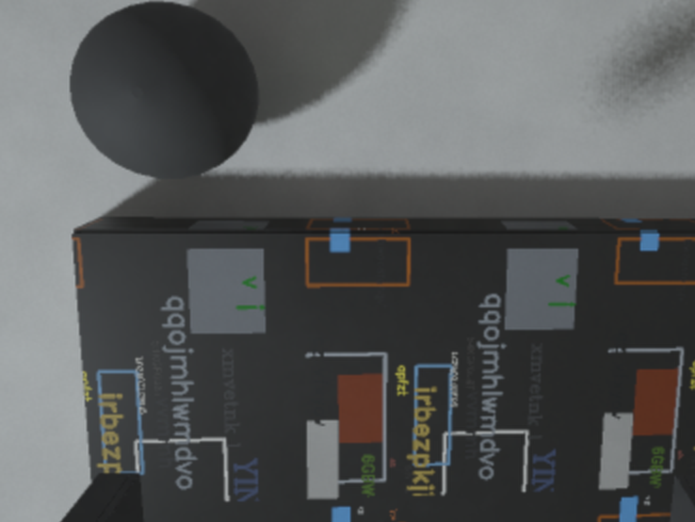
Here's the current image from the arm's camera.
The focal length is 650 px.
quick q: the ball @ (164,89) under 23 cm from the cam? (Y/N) Y
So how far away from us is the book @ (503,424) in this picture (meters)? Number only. 0.174
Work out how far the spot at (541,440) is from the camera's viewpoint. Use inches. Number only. 6.9
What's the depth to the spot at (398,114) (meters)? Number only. 0.170
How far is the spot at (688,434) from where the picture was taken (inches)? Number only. 6.8
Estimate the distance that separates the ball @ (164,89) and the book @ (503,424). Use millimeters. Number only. 118
